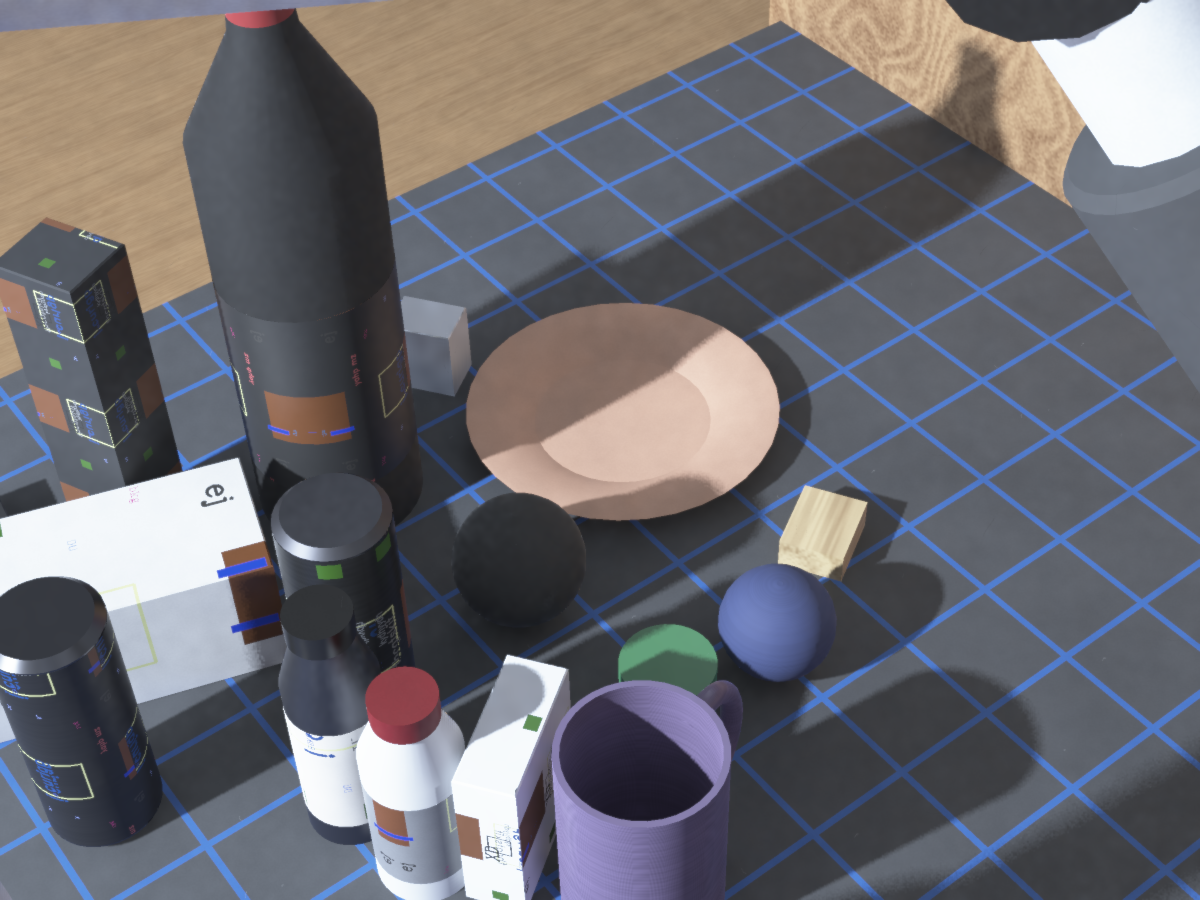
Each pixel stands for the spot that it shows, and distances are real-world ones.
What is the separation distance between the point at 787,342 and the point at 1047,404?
0.151m

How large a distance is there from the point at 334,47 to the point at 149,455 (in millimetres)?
1644

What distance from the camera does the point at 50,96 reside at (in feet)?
7.932

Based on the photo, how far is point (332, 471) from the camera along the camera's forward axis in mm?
947

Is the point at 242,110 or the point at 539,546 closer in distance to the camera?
the point at 242,110

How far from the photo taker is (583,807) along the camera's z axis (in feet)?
2.432

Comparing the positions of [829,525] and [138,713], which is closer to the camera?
[138,713]

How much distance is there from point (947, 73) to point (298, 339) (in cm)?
52.6

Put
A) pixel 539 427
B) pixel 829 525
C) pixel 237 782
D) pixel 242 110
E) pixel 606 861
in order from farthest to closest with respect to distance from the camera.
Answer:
pixel 539 427
pixel 829 525
pixel 237 782
pixel 242 110
pixel 606 861

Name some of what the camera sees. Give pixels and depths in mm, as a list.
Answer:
- mug [645,777]: 829 mm
- bottle [327,707]: 786 mm

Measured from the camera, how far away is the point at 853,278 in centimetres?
113.0

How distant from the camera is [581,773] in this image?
806 millimetres

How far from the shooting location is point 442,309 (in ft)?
3.447

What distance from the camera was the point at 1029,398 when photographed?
1.053 metres

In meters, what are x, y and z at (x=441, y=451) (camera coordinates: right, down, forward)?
(-0.087, 0.001, 1.034)

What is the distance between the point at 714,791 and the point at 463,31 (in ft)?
6.243

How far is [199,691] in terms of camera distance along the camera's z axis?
92.0 centimetres

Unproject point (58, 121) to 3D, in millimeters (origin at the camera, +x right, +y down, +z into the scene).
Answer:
(-683, -414, 2378)
